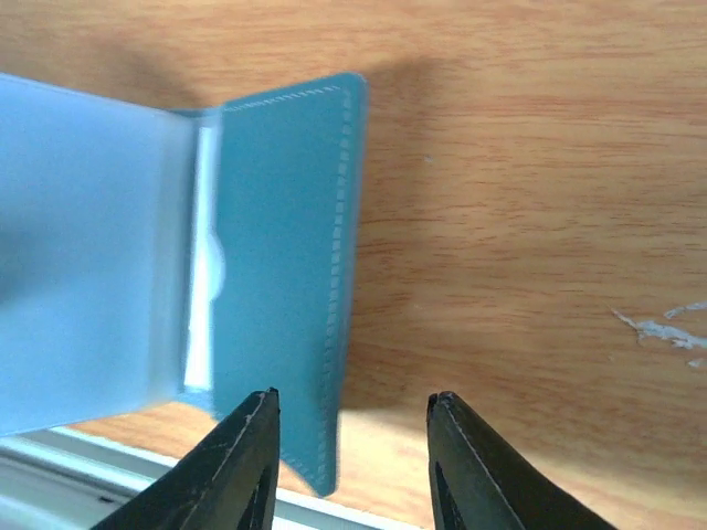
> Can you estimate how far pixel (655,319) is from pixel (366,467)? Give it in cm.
9.5 centimeters.
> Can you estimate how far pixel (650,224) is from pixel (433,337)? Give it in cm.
6.6 centimeters.
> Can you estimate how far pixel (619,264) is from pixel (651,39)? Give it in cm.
5.9 centimeters.
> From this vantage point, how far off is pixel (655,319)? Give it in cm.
11.5 centimeters.
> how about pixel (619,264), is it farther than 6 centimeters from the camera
Yes.
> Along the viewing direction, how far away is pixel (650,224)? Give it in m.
0.114 meters.
